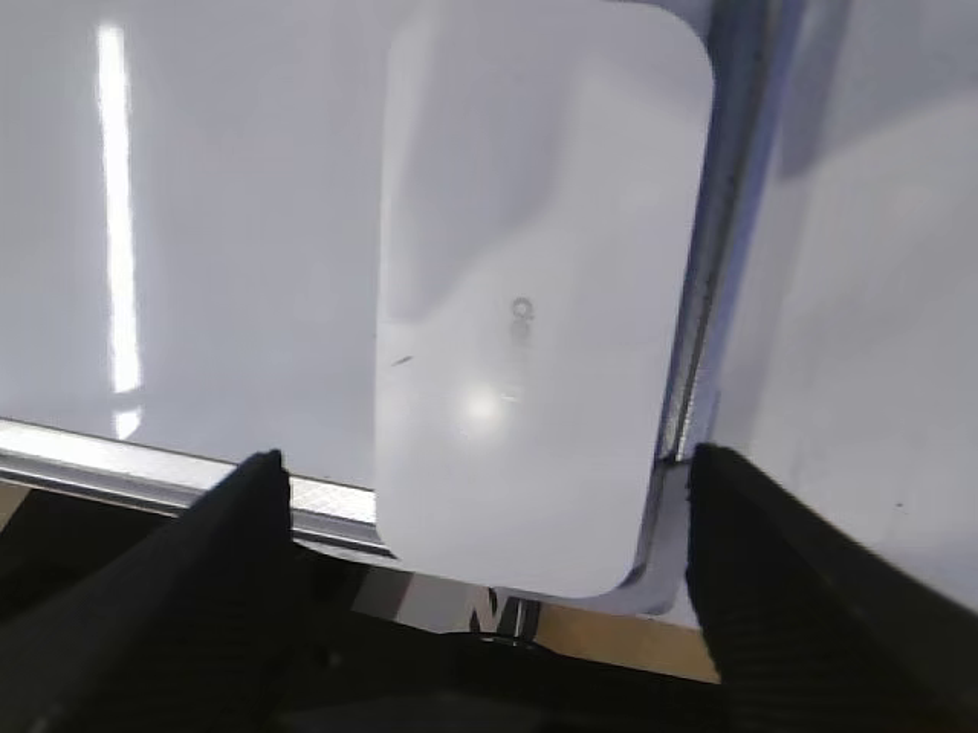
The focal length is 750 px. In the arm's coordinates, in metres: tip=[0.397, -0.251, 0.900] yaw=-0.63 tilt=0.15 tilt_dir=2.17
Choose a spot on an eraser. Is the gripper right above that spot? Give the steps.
Eraser: at (543, 292)
Going straight down, the gripper lands at: (508, 387)
Gap right in the picture ~ 0.006 m
Gap up in the picture ~ 0.022 m
Picture right, in the arm's axes = (cos(yaw), sin(yaw)) = (cos(-0.63), sin(-0.63)) = (0.808, -0.589)
Picture up, in the arm's axes = (-sin(yaw), cos(yaw)) = (0.589, 0.808)
Move = gap right * picture right + gap up * picture up = 0.006 * (0.808, -0.589) + 0.022 * (0.589, 0.808) = (0.018, 0.014) m
Target = tip + move = (0.397, -0.251) + (0.018, 0.014) = (0.415, -0.237) m
Length of the move = sqrt(0.018**2 + 0.014**2) = 0.023 m
Lined up (within 0.02 m)? 0.023 >= 0.02, so no
